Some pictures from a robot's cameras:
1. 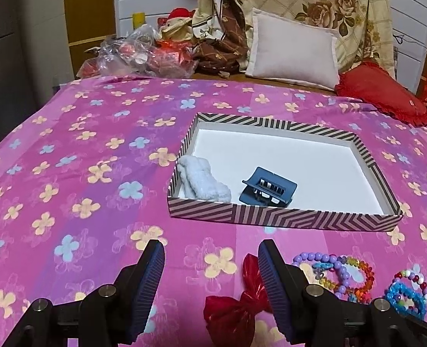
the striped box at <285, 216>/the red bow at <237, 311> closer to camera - The red bow.
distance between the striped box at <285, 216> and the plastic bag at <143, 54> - 89.2cm.
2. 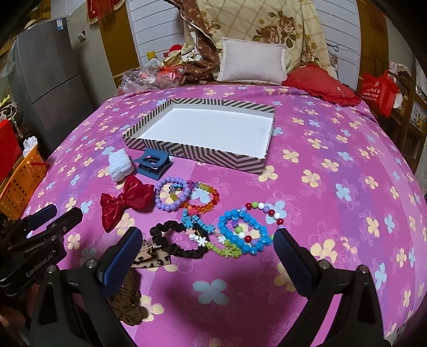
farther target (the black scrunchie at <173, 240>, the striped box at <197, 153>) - The striped box.
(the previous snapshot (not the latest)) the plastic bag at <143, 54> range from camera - 86.5cm.
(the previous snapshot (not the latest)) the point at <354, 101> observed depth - 67.2cm.
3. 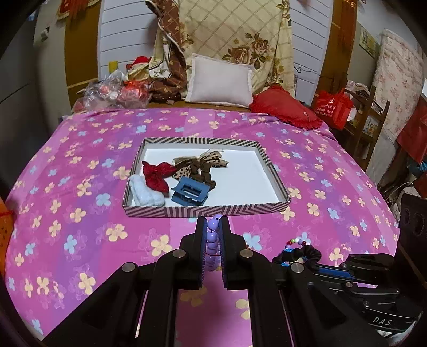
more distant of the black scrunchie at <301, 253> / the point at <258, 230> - The point at <258, 230>.
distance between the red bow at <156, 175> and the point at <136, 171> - 6.4cm.
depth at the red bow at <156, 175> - 32.4cm.
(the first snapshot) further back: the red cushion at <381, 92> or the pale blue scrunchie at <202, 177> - The red cushion.
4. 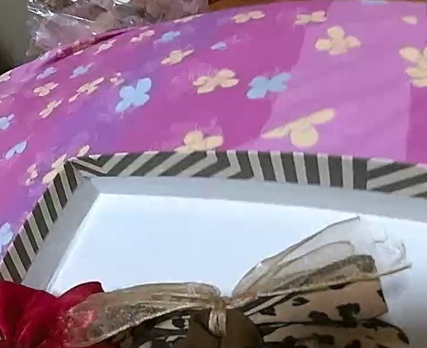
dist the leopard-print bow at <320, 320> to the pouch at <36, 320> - 13.4cm.
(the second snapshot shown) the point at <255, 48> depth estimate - 72.0cm.
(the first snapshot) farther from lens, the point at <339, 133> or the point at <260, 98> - The point at <260, 98>.
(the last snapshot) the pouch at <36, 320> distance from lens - 14.9cm.
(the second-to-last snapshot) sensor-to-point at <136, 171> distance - 34.7cm.
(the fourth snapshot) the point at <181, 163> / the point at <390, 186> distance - 10.6cm.
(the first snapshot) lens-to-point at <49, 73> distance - 122.2cm.
